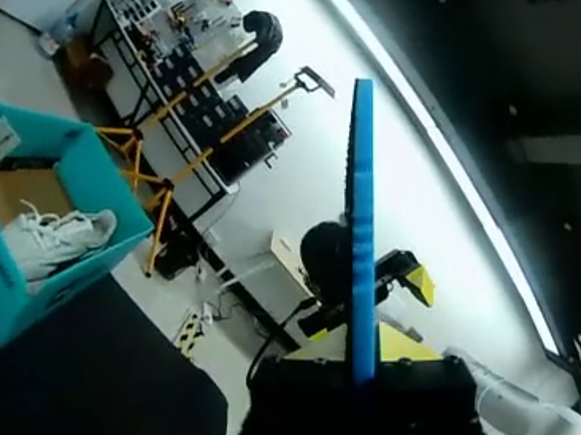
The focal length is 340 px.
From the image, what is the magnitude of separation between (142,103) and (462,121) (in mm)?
3112

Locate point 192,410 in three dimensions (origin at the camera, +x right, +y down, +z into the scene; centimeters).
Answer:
(-21.6, 38.1, 57.2)

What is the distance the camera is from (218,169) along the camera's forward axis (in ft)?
8.852

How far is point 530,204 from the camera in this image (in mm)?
2923

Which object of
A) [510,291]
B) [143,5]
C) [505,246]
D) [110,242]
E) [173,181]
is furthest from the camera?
[510,291]

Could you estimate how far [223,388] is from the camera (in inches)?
77.52

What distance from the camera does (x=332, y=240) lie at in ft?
1.175

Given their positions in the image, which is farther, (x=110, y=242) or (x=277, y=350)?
(x=277, y=350)

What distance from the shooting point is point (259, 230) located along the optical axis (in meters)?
3.212

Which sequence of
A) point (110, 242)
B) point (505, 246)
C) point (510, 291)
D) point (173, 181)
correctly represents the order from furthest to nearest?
point (510, 291) > point (505, 246) > point (173, 181) > point (110, 242)

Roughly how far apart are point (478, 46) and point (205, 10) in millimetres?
2739

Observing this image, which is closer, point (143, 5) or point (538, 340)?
point (143, 5)

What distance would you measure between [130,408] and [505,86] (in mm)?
3446

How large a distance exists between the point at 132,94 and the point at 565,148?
13.096ft

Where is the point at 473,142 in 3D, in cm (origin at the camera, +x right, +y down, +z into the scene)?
(176.8, -74.4, 285.0)

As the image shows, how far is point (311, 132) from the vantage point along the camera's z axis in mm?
3073

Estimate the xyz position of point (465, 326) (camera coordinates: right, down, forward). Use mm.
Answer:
(2026, 1341, 3438)

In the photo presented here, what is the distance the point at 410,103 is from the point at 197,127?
1.888 meters

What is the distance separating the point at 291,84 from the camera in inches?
95.55

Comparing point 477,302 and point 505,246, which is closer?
point 505,246

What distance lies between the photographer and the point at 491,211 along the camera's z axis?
2.868m

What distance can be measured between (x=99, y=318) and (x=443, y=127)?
294.9cm

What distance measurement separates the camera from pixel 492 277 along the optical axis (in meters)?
3.341
